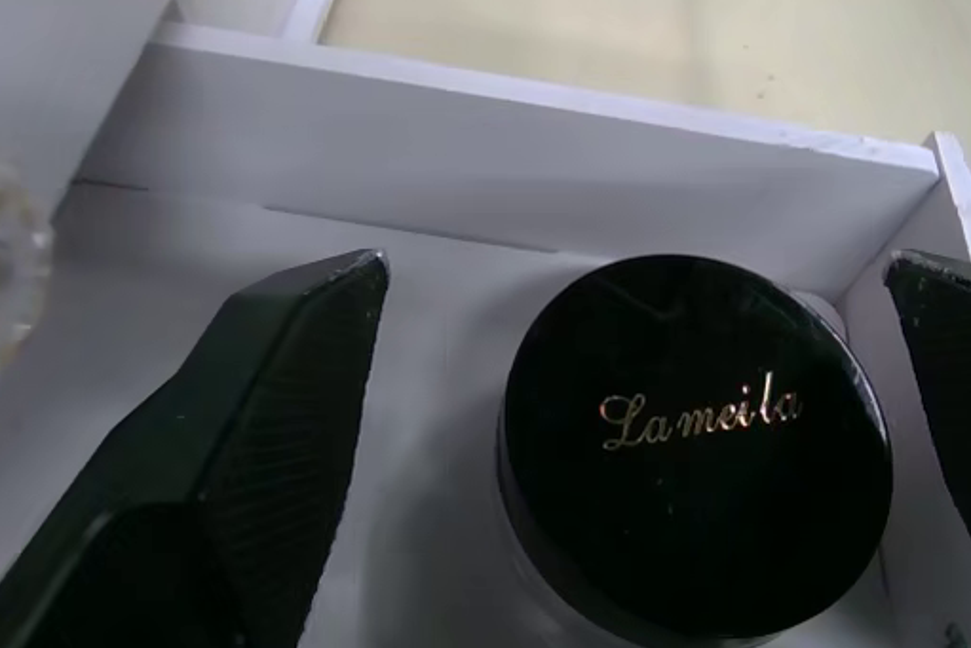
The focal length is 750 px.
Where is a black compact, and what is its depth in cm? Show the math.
Pixel: (696, 466)
Opposite edges: (597, 269), (778, 631)
Size in pixels = sqrt((778 - 597)**2 + (631 - 269)**2) = 405 px
True size ~ 4.4 cm
Depth = focal length * true size / size in pixels = 750 * 4.4 / 405 = 8.1 cm
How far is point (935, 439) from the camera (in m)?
0.082
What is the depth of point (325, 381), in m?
0.074
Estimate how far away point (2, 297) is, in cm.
6.5
